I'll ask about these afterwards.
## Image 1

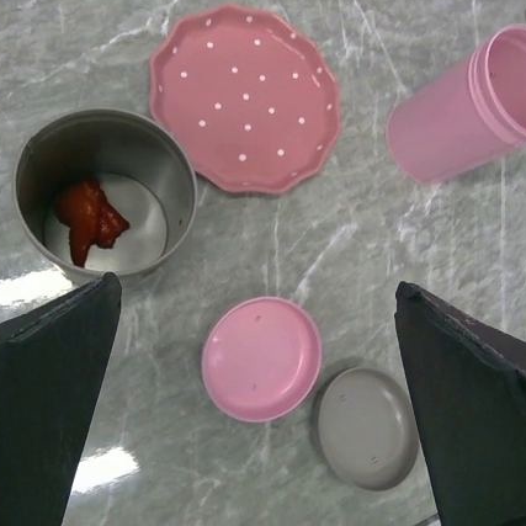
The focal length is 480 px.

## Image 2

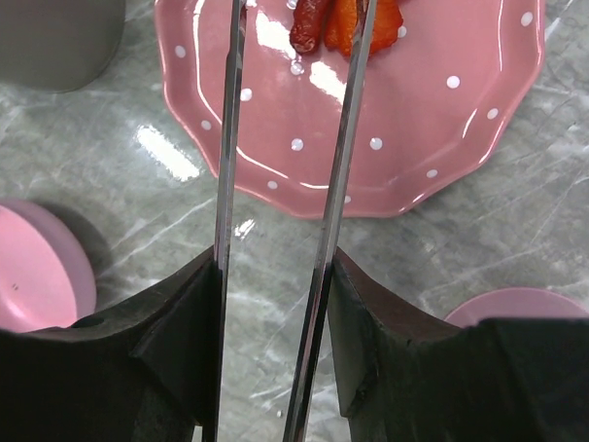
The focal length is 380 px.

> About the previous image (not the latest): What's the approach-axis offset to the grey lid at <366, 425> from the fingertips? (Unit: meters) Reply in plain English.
The gripper's remaining advance to be level with the grey lid at <366, 425> is 0.076 m.
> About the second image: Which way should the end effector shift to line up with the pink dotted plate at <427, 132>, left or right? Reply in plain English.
The lateral correction needed for the pink dotted plate at <427, 132> is to the right.
